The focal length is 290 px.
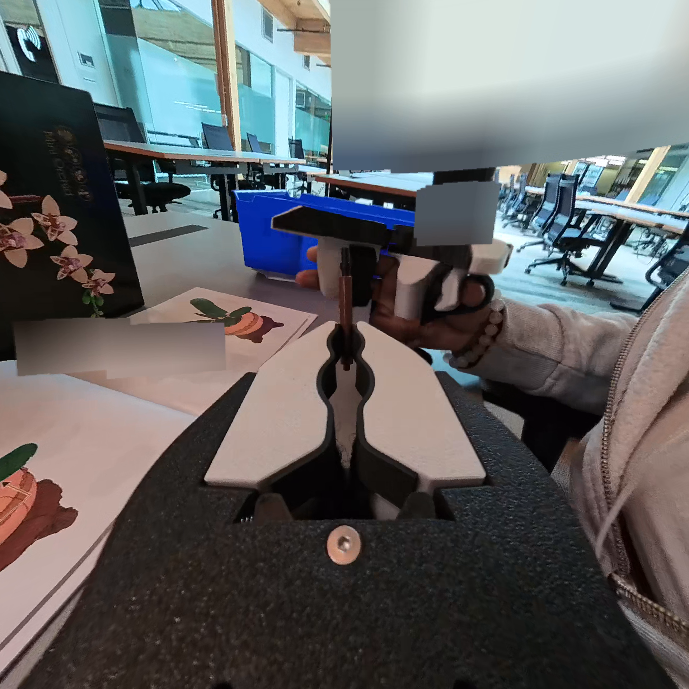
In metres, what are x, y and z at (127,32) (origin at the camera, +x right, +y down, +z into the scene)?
(-2.860, -4.107, 3.805)

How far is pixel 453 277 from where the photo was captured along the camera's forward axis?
7.30 inches

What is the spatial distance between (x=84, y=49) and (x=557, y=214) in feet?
20.179

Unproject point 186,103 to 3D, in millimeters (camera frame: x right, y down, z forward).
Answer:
(-2457, -3743, 4483)

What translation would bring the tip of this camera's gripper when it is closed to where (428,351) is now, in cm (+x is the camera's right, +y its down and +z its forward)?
(9.3, 1.7, 17.9)

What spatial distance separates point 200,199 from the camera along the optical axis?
14.677 ft

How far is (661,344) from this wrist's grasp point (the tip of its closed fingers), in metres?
0.186

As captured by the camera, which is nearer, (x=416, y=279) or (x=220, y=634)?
(x=220, y=634)

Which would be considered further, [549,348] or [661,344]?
[549,348]

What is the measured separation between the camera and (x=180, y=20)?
3.969 meters

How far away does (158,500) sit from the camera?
0.060m

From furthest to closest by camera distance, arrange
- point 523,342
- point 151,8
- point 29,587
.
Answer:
point 151,8, point 523,342, point 29,587

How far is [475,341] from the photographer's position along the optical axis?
0.259 metres

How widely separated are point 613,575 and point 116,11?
6.427 metres

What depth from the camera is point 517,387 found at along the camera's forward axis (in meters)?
0.292

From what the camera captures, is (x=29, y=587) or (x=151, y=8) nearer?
(x=29, y=587)

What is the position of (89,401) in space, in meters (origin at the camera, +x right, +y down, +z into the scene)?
(-0.183, 0.041, 0.207)

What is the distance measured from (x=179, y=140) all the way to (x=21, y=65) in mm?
1684

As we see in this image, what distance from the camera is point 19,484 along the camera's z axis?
0.155 meters

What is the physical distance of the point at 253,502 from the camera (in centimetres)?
6.1

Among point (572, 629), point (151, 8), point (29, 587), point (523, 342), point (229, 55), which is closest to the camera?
point (572, 629)

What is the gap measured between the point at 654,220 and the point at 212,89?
234.44 inches

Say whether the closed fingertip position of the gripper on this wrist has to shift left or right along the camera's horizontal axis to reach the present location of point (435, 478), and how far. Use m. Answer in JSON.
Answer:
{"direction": "right", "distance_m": 0.020}

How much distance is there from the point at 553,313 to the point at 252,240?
38.7 cm

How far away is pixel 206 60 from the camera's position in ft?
14.108

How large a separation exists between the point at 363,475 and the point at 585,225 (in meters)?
4.040

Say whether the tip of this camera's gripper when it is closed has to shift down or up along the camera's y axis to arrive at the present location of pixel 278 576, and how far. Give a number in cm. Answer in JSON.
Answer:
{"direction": "down", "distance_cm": 4.6}
